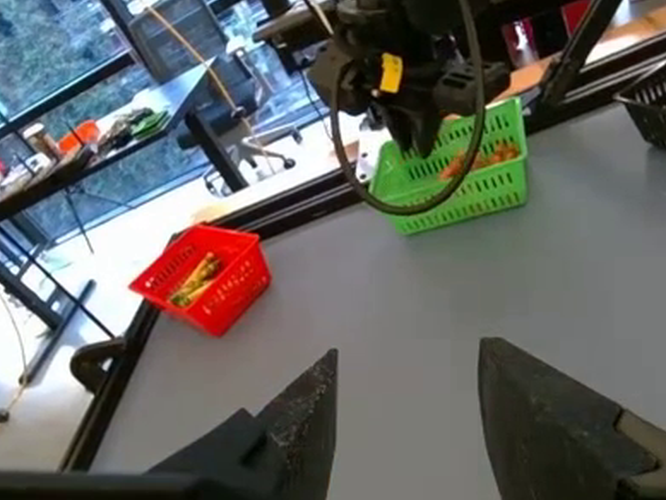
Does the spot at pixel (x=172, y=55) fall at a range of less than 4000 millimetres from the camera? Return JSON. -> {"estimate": true}
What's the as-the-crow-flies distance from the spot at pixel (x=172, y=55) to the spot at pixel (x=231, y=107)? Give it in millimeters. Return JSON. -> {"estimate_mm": 833}
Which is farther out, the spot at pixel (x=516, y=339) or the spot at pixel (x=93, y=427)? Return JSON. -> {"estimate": "spot at pixel (x=93, y=427)"}
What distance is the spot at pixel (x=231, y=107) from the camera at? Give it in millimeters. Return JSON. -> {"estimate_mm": 2621}
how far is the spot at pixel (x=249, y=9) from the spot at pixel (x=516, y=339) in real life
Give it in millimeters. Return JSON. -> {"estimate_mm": 3117}
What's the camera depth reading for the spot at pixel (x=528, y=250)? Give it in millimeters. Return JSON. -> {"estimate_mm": 458}
